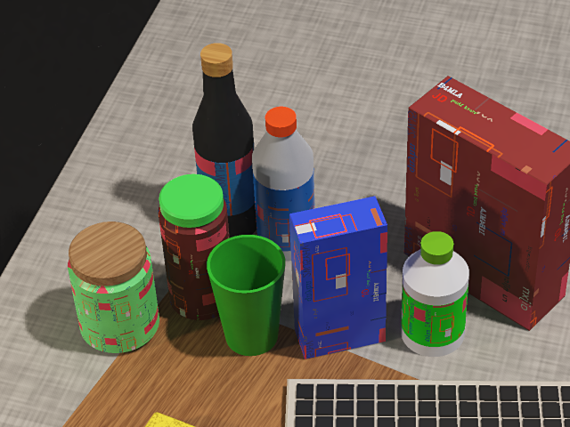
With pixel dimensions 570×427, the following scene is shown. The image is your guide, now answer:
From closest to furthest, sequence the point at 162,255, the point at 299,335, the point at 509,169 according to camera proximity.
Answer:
the point at 509,169
the point at 299,335
the point at 162,255

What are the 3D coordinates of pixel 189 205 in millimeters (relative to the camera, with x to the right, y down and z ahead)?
(-89, -8, 1466)

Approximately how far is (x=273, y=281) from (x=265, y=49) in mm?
473

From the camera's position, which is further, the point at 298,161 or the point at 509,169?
the point at 298,161

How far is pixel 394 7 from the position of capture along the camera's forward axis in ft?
6.225

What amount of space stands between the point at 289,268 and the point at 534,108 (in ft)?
1.186

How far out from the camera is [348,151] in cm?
172.5

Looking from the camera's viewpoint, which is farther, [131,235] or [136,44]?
[136,44]

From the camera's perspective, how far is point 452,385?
147.4cm

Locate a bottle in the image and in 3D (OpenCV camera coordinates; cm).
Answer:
[281,177], at (-0.3, -3.5, 152.9)

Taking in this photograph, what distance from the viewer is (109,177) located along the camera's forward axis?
1710 millimetres

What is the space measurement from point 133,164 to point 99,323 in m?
0.274

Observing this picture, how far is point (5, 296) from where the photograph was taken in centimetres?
159.5

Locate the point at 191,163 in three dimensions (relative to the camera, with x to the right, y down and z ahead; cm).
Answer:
(-10.3, -5.5, 172.1)

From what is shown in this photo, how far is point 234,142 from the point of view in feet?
5.048

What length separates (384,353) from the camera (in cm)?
152.6

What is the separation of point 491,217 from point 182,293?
0.308 m

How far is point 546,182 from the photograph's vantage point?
1395 millimetres
